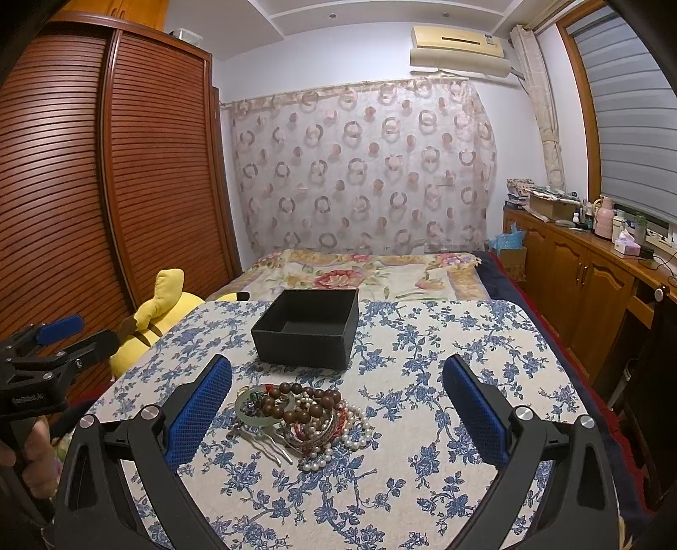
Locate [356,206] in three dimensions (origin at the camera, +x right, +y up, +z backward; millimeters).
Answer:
(160, 668, -2144)

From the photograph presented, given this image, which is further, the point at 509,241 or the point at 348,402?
the point at 509,241

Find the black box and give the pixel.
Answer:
(309, 334)

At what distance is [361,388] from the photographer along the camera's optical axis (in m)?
0.30

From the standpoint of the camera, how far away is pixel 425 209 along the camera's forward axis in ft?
6.71

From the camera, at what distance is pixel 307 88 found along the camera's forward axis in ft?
5.84

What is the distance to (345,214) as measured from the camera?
218.6cm

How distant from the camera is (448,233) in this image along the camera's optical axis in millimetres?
2076

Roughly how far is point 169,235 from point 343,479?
3.779 ft

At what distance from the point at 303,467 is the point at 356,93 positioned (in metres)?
2.35

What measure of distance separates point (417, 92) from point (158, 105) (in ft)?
6.21

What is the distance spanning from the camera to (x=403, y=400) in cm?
27.0

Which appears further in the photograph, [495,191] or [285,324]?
[495,191]

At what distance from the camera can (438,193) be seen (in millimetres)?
1969

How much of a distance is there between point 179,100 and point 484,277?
1.77m

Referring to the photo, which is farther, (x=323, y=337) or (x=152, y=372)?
(x=152, y=372)

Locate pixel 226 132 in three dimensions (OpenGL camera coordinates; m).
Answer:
(-1.051, 1.452, -2.009)

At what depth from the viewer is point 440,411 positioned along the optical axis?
0.25 meters
